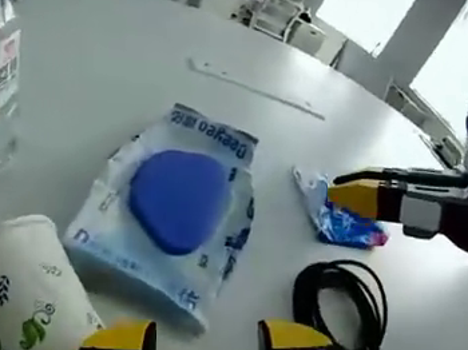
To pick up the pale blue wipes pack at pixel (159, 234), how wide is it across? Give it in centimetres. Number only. 12.4
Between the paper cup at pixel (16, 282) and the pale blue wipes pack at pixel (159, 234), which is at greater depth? pale blue wipes pack
